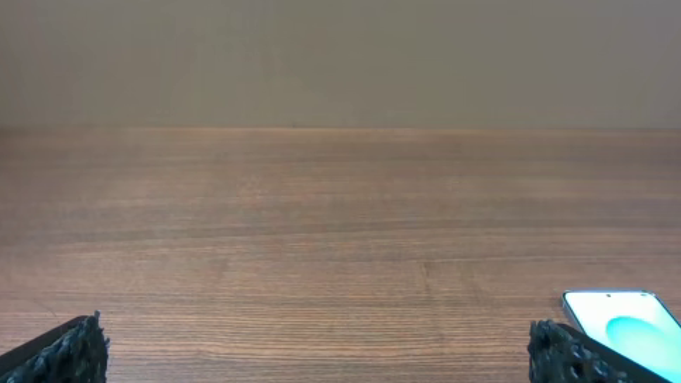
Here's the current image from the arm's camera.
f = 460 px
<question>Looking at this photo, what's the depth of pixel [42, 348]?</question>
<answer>7.4 cm.</answer>
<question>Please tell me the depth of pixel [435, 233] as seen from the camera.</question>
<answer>42.5 cm.</answer>
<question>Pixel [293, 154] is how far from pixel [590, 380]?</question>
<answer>49.4 cm.</answer>
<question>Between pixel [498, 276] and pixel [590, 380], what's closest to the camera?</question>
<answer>Pixel [590, 380].</answer>
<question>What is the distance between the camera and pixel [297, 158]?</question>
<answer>55.1 cm.</answer>
